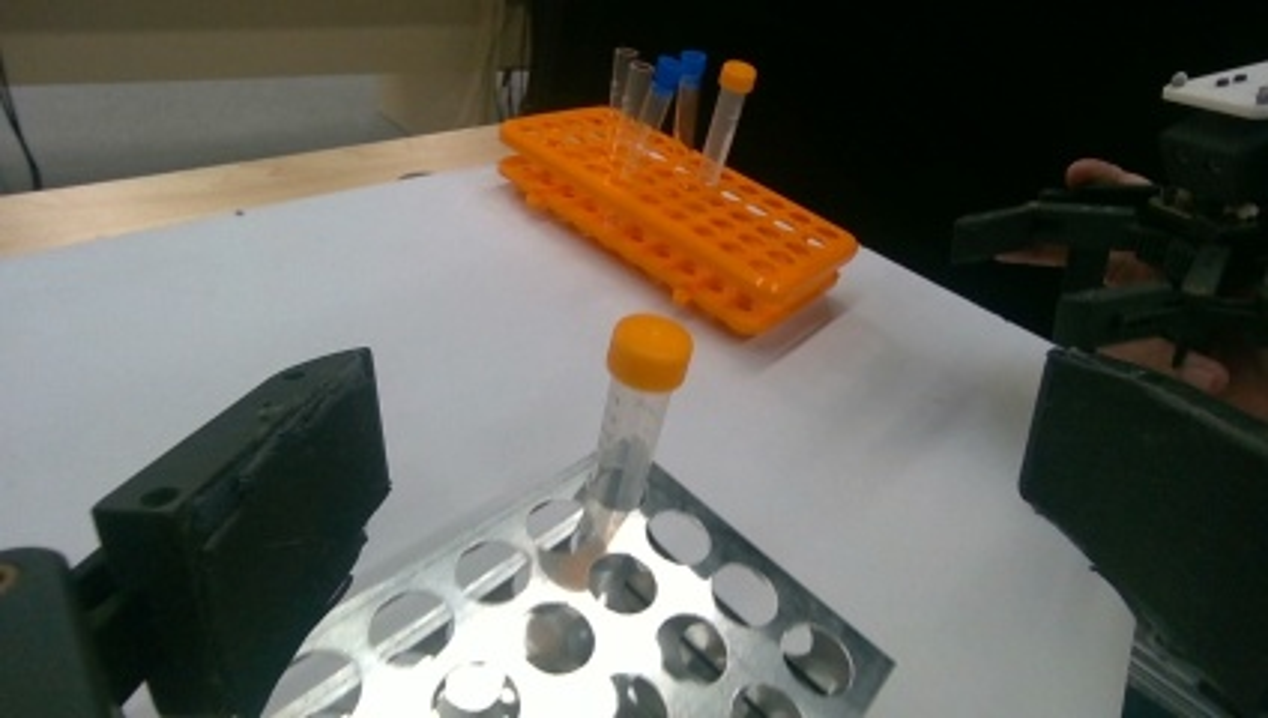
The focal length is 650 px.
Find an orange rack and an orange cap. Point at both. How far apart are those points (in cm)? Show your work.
Orange rack: pixel (746, 255), depth ≈ 38.8 cm
Orange cap: pixel (650, 351), depth ≈ 15.9 cm
Difference across the image ≈ 8.7 cm
Depth difference = 38.8 - 15.9 = 22.9 cm
Straight-line distance = √(difference across the image² + depth difference²) = √(8.7² + 22.9²) = 24.5 cm
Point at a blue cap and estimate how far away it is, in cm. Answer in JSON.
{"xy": [692, 58], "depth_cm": 41.5}
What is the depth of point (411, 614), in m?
0.15
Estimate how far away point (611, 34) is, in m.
1.38
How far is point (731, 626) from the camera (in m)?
0.17
